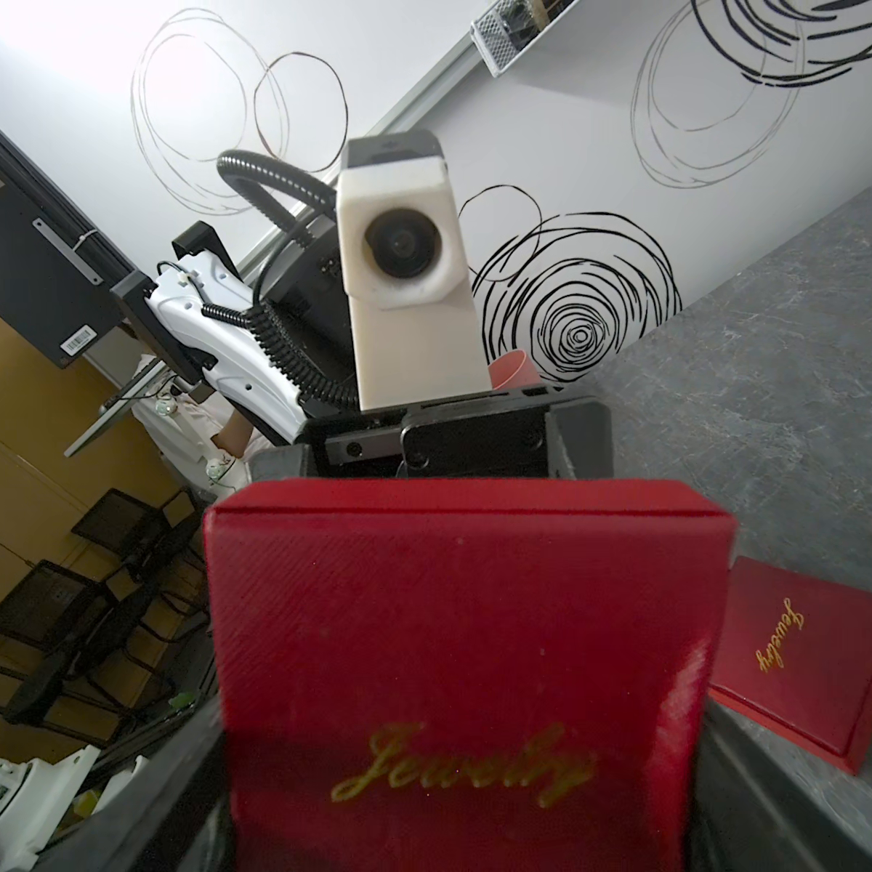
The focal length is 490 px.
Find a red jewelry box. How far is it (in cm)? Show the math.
Position in the image: (467, 637)
Edge pixels: (219, 675), (707, 675)
Apparent span = 707 − 219 = 488 px
Physical span ≈ 7.6 cm
Distance = focal length × physical span / apparent span = 490 × 7.6 / 488 = 7.6 cm
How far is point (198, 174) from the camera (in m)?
0.64
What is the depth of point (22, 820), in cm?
69.9
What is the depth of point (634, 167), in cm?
63.1
